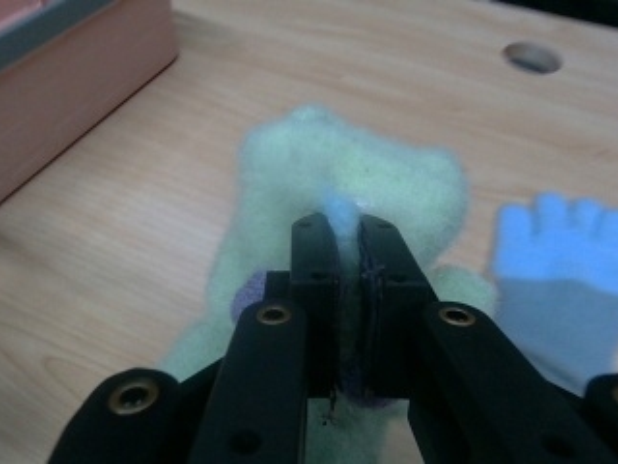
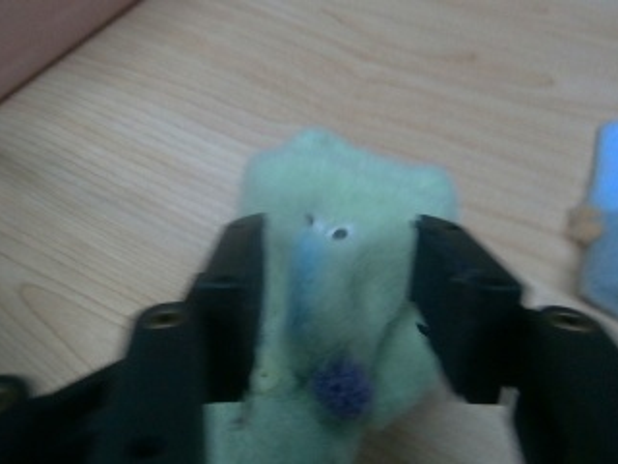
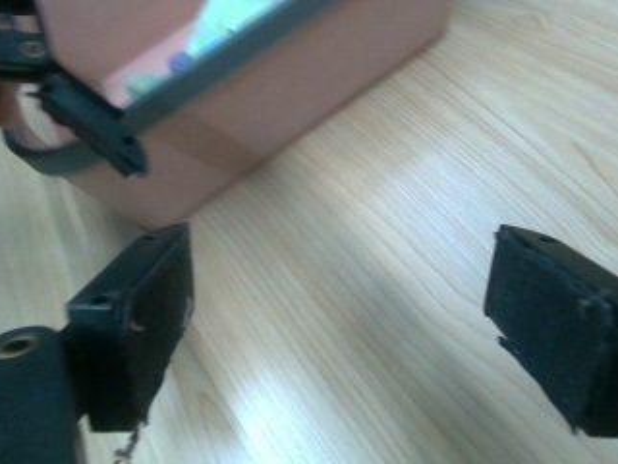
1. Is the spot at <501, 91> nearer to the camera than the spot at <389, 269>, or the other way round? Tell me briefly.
That would be the spot at <389, 269>.
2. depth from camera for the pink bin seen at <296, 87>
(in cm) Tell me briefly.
Around 23.0 cm.
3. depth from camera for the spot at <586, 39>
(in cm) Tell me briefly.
Roughly 24.4 cm from the viewpoint.
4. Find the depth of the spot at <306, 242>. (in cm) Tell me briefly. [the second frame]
I'd say 10.0 cm.
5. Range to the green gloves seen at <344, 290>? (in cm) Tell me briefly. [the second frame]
It's roughly 9.6 cm from the lens.
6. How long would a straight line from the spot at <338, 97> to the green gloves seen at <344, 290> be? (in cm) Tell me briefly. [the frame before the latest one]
My estimate is 15.1 cm.
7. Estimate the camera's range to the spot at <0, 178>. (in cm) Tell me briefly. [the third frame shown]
The camera is 32.2 cm from the spot at <0, 178>.
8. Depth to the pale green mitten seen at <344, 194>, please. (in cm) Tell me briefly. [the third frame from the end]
Roughly 9.9 cm.
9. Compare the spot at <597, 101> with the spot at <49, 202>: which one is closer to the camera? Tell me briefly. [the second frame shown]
I'd say the spot at <49, 202>.
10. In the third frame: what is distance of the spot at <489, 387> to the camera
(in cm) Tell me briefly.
I'd estimate 17.6 cm.
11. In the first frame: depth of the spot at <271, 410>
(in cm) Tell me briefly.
Looks like 5.1 cm.
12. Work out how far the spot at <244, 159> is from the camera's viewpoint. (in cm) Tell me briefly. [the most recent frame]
24.8 cm.
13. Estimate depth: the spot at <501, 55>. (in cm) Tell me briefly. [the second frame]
Depth: 23.7 cm.
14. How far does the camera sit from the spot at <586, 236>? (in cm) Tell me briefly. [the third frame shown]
Close to 19.4 cm.
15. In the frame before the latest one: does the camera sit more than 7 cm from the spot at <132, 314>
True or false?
True.
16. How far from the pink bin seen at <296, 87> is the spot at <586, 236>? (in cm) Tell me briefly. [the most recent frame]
About 16.0 cm apart.
